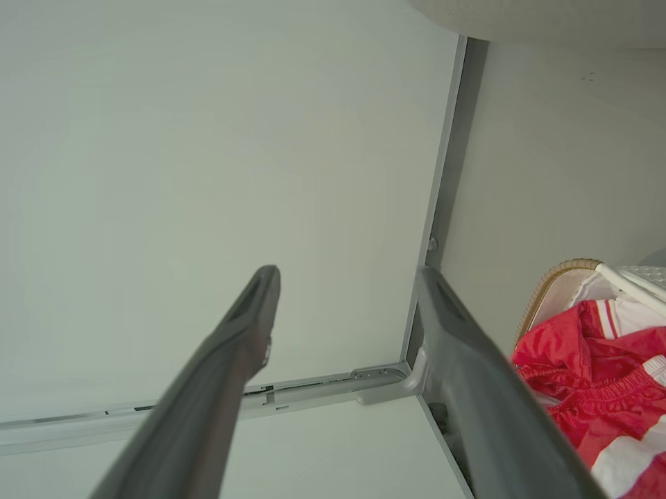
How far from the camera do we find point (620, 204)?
0.466 meters

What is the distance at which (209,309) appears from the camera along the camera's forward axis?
86.2 centimetres

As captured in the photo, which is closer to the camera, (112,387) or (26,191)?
(26,191)

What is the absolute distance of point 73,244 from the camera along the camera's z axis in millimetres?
704

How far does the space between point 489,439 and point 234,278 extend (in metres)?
0.828

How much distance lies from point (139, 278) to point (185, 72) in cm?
44.8

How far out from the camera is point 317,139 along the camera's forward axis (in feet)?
2.394

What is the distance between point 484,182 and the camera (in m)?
0.762

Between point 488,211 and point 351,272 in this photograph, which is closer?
point 488,211

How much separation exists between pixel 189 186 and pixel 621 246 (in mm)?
757

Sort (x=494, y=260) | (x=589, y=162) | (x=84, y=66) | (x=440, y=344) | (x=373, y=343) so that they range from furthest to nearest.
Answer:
(x=373, y=343) → (x=494, y=260) → (x=84, y=66) → (x=589, y=162) → (x=440, y=344)

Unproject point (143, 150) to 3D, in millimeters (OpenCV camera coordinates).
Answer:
(-364, -191, 664)

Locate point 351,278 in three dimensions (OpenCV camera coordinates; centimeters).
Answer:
(4.8, 7.7, 91.1)

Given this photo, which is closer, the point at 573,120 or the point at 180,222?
the point at 573,120

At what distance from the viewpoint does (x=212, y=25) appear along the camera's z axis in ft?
1.984

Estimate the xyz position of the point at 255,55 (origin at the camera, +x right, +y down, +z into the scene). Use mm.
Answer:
(-140, -351, 638)

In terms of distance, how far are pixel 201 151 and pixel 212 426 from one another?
2.324 ft

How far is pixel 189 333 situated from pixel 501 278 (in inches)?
30.36

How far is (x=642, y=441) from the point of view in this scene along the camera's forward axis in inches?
11.82

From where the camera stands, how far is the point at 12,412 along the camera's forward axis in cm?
86.1

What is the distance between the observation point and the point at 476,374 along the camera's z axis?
2.73 inches

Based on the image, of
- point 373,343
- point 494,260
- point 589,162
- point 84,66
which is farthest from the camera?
point 373,343

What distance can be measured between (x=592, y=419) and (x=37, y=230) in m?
0.987
